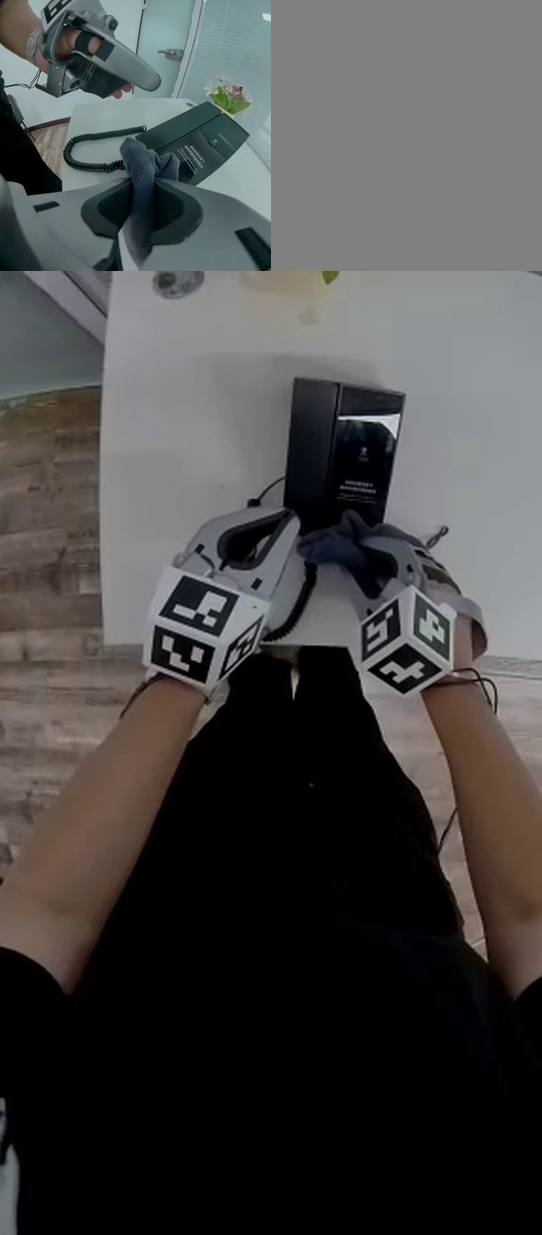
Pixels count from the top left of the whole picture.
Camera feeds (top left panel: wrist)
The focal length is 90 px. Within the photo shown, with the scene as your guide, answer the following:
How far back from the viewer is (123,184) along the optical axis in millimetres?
85

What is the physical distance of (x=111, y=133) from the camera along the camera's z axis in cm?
18.5

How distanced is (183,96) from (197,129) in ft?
1.78

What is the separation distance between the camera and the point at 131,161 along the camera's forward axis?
0.10m

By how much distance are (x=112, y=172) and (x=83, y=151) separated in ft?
0.23

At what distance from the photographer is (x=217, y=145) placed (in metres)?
0.10

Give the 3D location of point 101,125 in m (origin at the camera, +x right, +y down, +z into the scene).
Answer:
(-0.085, -0.024, 0.216)

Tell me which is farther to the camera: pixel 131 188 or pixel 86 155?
pixel 86 155

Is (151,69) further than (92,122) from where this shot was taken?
No

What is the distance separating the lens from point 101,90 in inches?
5.11

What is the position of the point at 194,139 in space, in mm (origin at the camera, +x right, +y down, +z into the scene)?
(94, 7, 124)

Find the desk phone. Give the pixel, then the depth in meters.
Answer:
[215,129], 0.120 meters

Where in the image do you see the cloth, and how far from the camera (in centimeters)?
(145,158), 9.9 centimeters

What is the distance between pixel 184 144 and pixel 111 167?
0.12 meters

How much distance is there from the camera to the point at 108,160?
150 millimetres

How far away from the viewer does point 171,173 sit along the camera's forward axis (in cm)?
10.4

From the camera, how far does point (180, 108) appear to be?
0.34 metres

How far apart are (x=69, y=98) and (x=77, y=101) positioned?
0.406 ft
